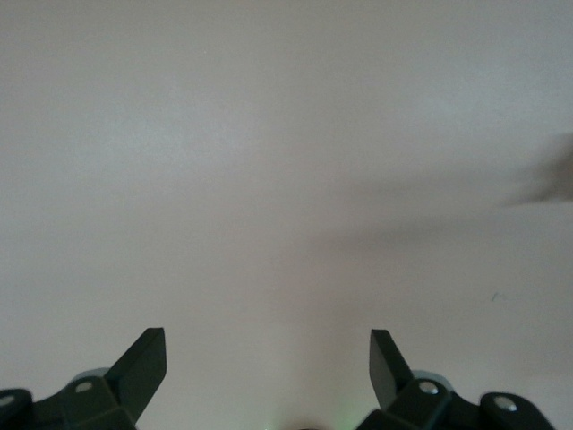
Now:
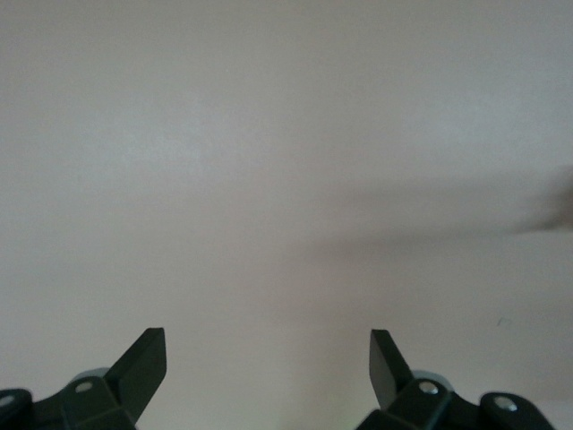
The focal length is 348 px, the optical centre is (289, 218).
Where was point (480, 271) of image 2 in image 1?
[472, 247]
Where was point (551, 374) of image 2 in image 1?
[547, 348]
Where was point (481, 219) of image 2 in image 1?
[471, 193]
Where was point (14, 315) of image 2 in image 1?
[8, 309]
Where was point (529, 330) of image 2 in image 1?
[524, 304]
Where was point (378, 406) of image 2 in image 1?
on the gripper
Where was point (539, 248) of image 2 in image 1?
[532, 220]
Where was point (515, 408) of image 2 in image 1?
on the gripper
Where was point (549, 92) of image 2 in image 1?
[537, 59]
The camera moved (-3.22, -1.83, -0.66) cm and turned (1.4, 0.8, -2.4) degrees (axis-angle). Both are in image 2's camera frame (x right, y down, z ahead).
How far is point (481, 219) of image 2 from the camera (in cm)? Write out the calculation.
Match in image 1: (471, 193)
Lens distortion: small
With the camera's turn undone = (471, 193) rotated by (-1.4, -0.8, 2.4) degrees = (465, 209)
Shift in x = 465 - 481 = -16 px
Pixels from centre = 465 - 289 = 176 px
Depth = (focal length · move right - pixels from centre · move ahead) / shift = (348 · (-3.22) - 176 · (-0.66)) / (-16) = (-1120.56 - (-116.16)) / (-16) = -1004.4 / (-16) = 62.8 cm
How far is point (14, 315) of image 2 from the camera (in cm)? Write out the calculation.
Match in image 1: (8, 309)
Lens distortion: small
With the camera's turn undone = (8, 309) rotated by (-1.4, -0.8, 2.4) degrees = (-6, 307)
Shift in x = -6 - 14 = -20 px
Pixels from centre = -6 - 289 = -295 px
Depth = (focal length · move right - pixels from centre · move ahead) / shift = (348 · (-3.22) - (-295) · (-0.66)) / (-20) = (-1120.56 - 194.7) / (-20) = -1315.26 / (-20) = 65.8 cm
